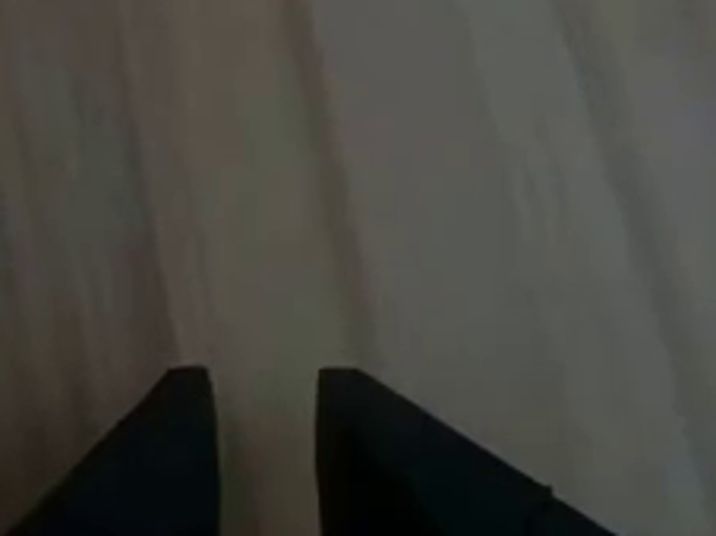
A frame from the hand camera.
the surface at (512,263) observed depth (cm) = 13.2
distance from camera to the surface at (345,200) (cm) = 12.7
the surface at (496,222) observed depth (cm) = 13.3
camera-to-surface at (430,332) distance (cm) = 12.7
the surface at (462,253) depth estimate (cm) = 13.0
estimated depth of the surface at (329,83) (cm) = 13.0
